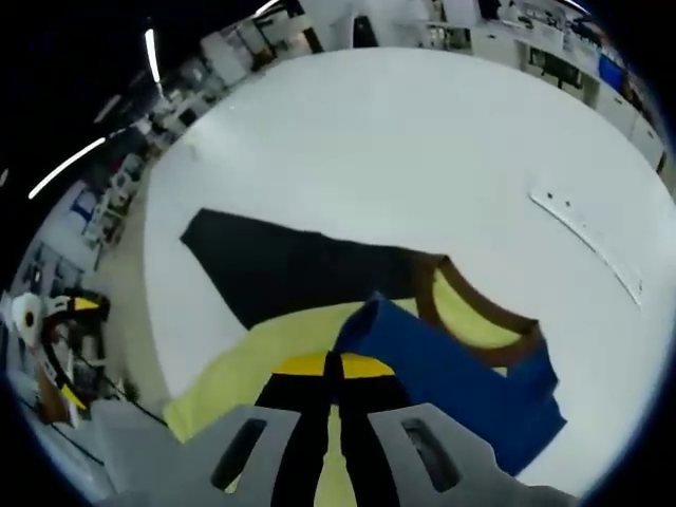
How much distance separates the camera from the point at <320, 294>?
approximately 23.7cm
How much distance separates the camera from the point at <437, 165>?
approximately 26.5cm
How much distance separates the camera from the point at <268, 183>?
approximately 37.0cm
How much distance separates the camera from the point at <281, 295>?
approximately 25.3cm
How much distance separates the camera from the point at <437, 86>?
approximately 36.9cm
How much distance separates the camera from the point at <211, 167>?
approximately 52.0cm
